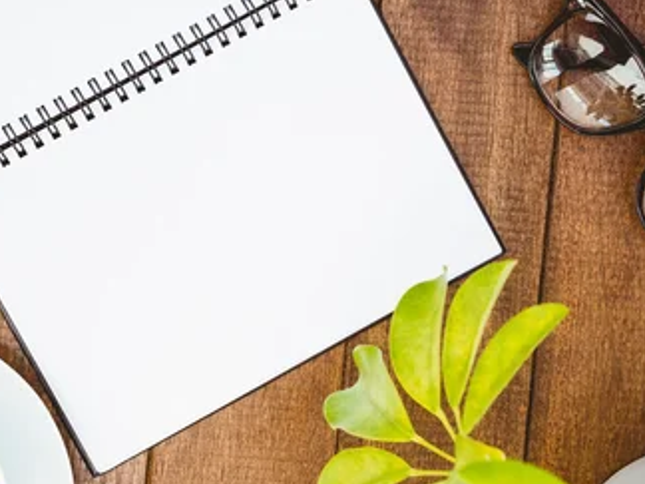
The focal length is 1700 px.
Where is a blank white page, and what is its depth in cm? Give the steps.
Position in the image: (221, 224)
Opposite edges: (22, 335), (425, 108)
Apparent size = √((425 − 22)² + (335 − 108)²) = 463 px
Real size ≈ 20.3 cm
Depth = focal length × real size ÷ apparent size = 1700 × 20.3 ÷ 463 = 74.5 cm
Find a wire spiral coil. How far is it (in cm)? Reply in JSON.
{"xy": [140, 74], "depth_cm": 74.2}
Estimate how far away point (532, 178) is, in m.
0.76
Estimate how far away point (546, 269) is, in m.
0.76
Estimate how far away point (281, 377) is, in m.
0.75
